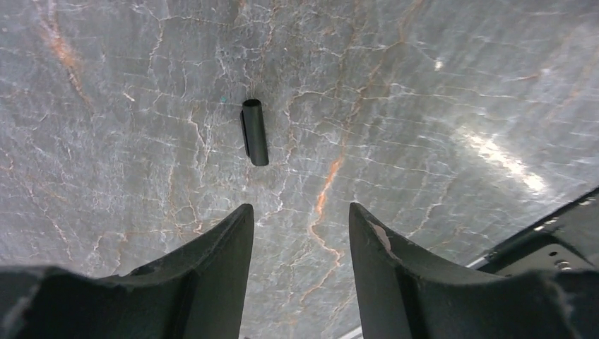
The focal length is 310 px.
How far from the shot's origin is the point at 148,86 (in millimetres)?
173

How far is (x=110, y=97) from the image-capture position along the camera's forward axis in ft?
0.583

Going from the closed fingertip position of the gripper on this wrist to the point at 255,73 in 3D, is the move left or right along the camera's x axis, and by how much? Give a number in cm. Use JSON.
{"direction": "left", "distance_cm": 2.5}

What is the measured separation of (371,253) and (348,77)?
0.109 metres

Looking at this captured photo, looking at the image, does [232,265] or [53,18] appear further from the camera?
[53,18]

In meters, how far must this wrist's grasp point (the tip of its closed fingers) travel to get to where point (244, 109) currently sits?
0.066

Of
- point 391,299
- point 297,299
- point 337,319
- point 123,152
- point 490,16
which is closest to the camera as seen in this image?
point 391,299

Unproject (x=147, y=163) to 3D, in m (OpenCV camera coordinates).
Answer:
(-0.108, -0.005, 0.209)

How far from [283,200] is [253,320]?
0.205m

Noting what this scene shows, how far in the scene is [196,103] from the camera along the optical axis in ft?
0.588

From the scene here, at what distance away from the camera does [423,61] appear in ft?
0.529

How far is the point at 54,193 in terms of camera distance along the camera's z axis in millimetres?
228

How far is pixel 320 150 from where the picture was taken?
19.9 cm

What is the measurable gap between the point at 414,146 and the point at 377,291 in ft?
0.439

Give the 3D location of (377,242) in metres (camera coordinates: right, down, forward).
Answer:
(0.023, 0.022, 0.094)

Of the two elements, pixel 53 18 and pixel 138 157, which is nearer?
pixel 53 18

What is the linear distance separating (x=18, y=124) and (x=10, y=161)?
0.123 feet

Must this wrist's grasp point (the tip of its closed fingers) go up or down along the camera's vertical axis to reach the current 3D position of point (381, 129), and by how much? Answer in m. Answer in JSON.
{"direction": "up", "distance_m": 0.044}

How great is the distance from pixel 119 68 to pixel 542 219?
31.2 cm

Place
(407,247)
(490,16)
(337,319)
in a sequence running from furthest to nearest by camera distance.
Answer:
(337,319), (490,16), (407,247)

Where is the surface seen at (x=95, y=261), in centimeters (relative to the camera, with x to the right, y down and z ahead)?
(-19.6, 8.6, 28.4)

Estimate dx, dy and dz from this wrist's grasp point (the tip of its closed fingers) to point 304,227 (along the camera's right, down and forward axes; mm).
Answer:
(3, 27, 98)

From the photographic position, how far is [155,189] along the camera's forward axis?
0.224 meters

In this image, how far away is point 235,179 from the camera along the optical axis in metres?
0.216

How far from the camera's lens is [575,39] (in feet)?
0.501

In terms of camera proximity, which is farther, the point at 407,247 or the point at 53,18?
the point at 53,18
